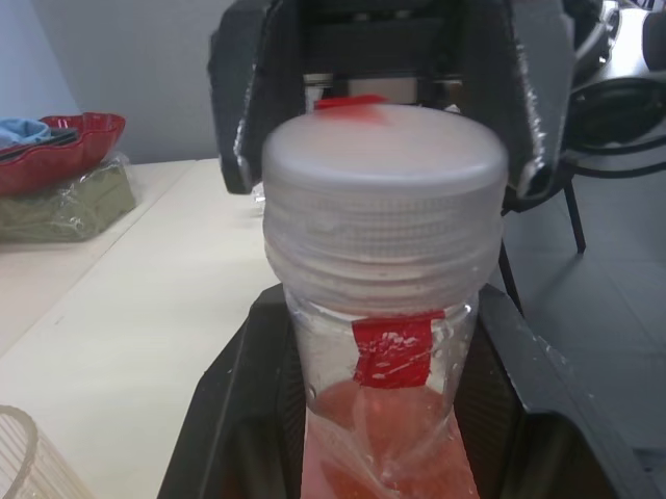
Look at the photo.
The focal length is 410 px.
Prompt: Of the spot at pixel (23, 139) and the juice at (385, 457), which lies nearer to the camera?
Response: The juice at (385, 457).

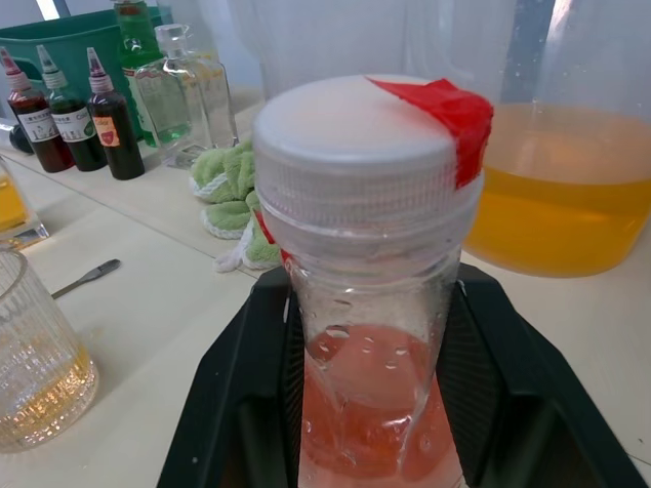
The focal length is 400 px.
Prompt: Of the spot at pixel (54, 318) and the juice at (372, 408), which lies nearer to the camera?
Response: The juice at (372, 408).

